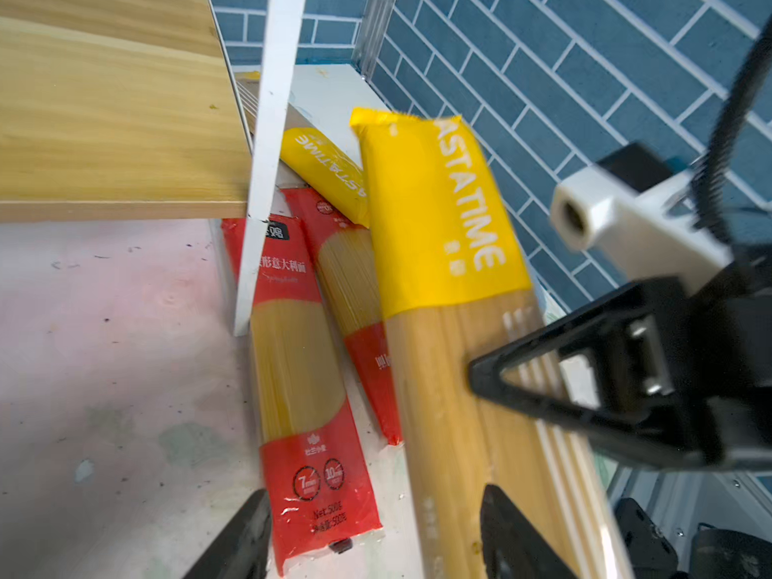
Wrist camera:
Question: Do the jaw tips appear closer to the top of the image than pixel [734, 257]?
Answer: No.

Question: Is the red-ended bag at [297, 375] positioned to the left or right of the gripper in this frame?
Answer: Hmm, left.

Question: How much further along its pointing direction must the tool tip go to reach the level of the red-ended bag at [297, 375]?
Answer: Still 15.4 centimetres.

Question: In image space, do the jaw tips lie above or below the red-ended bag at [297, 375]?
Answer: The jaw tips appear below the red-ended bag at [297, 375] in the frame.

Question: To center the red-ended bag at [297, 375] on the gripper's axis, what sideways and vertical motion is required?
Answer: Move the gripper 6.3 centimetres left and 8.6 centimetres down.

